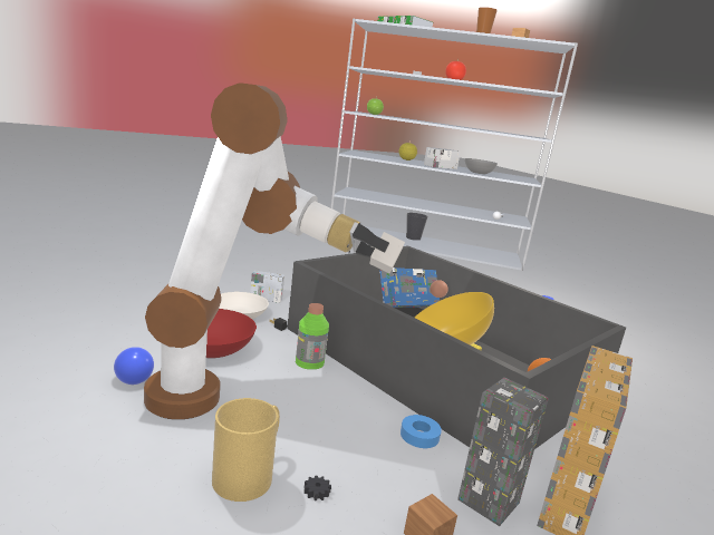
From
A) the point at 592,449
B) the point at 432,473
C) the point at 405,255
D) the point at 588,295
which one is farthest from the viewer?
the point at 588,295

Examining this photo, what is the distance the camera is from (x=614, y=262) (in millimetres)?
2345

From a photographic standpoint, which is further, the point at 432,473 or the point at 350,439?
the point at 350,439

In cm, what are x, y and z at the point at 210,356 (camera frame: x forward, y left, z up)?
(102.8, 29.0, -17.5)

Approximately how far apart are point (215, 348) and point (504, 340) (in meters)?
0.680

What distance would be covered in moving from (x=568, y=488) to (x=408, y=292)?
23.14 inches

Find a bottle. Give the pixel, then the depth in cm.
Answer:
[312, 339], 105.1 cm

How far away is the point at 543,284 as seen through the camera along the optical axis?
1.869 m

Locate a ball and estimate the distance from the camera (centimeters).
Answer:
(134,366), 90.5 centimeters

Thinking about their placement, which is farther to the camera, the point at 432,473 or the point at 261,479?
the point at 432,473

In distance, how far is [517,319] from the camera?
4.029 ft

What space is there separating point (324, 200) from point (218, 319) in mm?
1767

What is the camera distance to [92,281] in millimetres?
1361

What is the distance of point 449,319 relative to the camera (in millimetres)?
1130

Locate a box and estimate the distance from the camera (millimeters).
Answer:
(408, 288), 1215 millimeters

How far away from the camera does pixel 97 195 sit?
2.269m

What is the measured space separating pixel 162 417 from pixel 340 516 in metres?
0.347

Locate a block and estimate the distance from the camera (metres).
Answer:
(388, 255), 0.817 metres

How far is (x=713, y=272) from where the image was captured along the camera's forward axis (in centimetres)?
241.5

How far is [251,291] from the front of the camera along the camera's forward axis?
138.4cm

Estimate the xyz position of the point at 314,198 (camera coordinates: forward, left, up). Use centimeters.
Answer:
(86.0, 7.1, 11.3)
